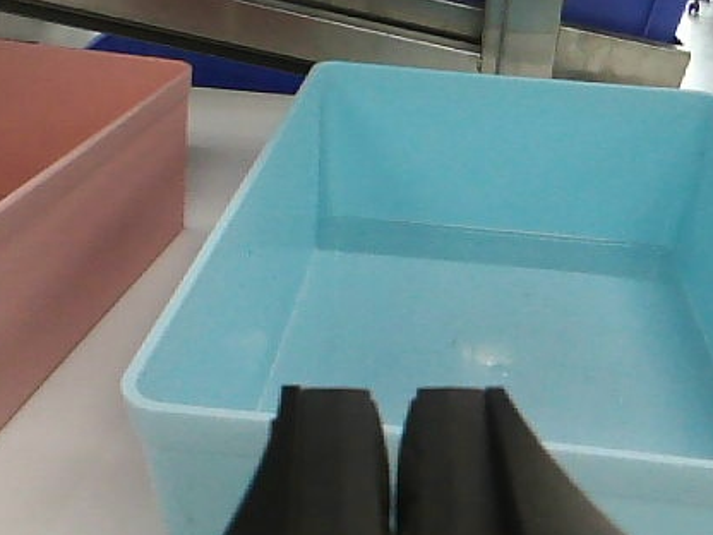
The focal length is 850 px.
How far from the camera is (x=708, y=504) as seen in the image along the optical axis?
22.8 centimetres

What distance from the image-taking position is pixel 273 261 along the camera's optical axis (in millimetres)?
408

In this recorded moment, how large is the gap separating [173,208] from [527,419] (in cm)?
24.4

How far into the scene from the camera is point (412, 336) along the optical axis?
441 mm

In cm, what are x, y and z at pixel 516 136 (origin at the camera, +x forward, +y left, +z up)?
(50.9, -9.8, 8.0)

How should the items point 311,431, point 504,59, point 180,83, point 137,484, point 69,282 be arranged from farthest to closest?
point 504,59 → point 180,83 → point 69,282 → point 137,484 → point 311,431

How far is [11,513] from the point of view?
1.126ft

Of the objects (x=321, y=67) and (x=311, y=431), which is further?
(x=321, y=67)

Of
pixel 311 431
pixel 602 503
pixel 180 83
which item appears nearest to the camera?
pixel 311 431

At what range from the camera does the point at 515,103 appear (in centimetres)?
50.0

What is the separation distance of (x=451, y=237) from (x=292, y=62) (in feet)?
1.079

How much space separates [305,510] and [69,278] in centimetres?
33.9

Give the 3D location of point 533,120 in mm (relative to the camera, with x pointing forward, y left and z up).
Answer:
(503, -107, 89)

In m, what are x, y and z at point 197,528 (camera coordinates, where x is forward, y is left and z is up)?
(0.264, 0.047, -0.078)

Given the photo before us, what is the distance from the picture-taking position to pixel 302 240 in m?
0.477

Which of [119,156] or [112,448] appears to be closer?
[112,448]

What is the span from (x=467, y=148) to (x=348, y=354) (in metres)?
0.165

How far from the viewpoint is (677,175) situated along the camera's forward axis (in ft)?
1.655

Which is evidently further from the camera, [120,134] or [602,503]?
[120,134]

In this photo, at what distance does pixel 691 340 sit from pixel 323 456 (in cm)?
38.7

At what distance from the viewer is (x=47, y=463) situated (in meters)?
0.365

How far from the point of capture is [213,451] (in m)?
0.243

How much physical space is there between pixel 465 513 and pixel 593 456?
0.143 m
